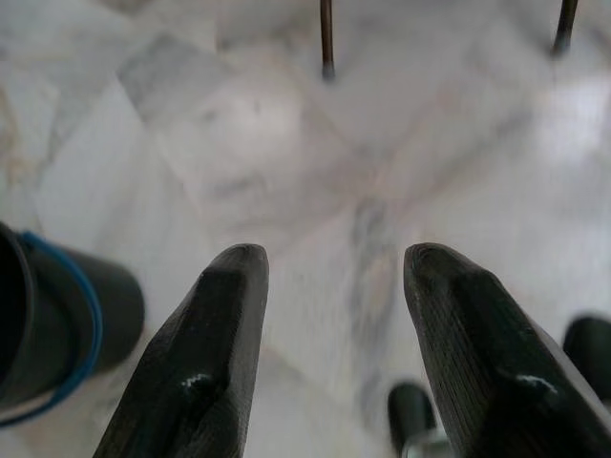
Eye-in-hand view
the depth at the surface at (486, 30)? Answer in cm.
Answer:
Measured from the camera, the surface at (486, 30) is 78.0 cm away.
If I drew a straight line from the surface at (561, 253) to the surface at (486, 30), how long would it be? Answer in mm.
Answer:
Taking depth into account, the surface at (561, 253) and the surface at (486, 30) are 471 mm apart.
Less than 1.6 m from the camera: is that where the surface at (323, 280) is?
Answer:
yes
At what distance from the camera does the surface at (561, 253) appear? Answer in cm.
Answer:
From the viewpoint of this photo, the surface at (561, 253) is 61.3 cm away.
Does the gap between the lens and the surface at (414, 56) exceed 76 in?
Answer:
no
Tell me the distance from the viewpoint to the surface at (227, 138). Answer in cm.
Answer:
Relative to the camera, the surface at (227, 138) sits at a depth of 82.2 cm.
